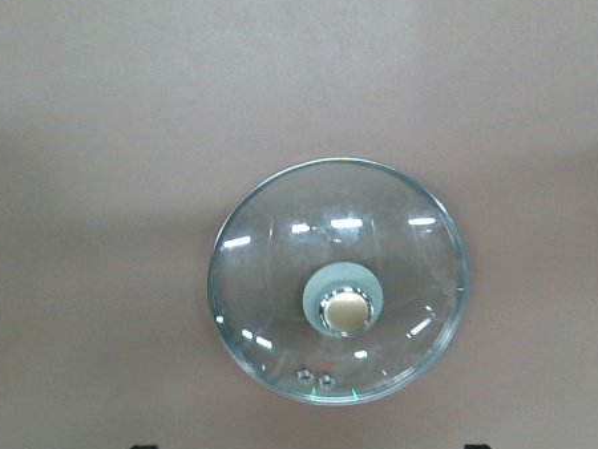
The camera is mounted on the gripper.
Q1. Is it more than 600 mm from the camera to the point at (391, 97)?
A1. no

Q2. Need depth of the point at (404, 215) from the camera. Answer in millimeters.
A2. about 463 mm

Q3. Compute the depth of the point at (96, 172) in camera coordinates. Answer in millimeters.
A3. about 451 mm

Q4. What is the true 3D distance from the point at (391, 97) to the point at (96, 172) (millimeters)?
A4. about 256 mm

Q5. Is the point at (85, 326) more distant from the camera than 800 mm?
A5. no

